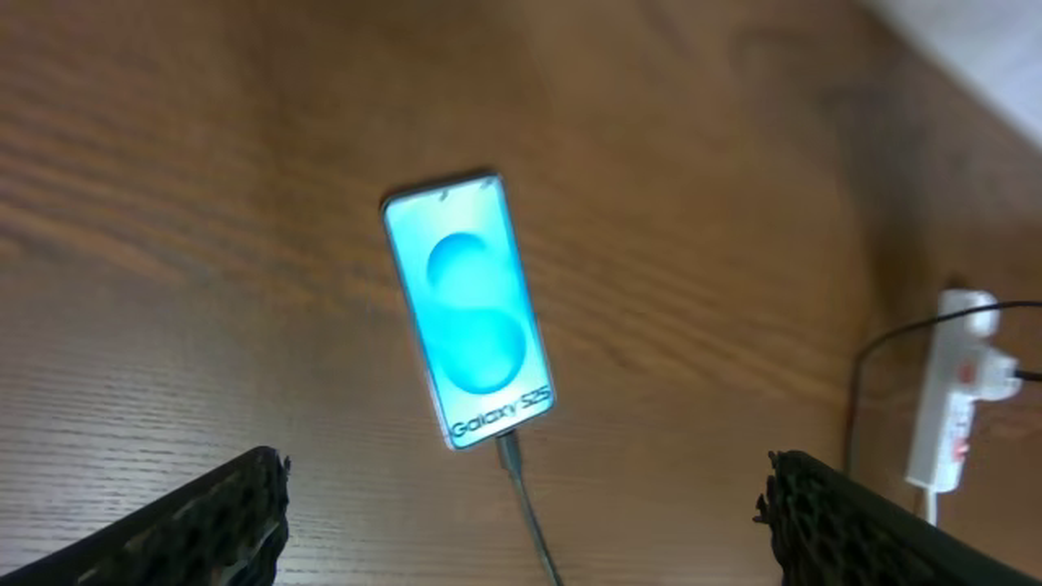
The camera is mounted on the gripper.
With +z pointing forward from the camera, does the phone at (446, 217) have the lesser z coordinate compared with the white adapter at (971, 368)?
yes
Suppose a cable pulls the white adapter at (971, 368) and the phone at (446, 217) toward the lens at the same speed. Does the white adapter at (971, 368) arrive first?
no
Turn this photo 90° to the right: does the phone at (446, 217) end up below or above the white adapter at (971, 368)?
above
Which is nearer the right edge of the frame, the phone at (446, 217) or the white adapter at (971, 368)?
the white adapter
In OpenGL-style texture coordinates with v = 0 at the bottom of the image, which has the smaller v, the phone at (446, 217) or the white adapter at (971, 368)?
the white adapter
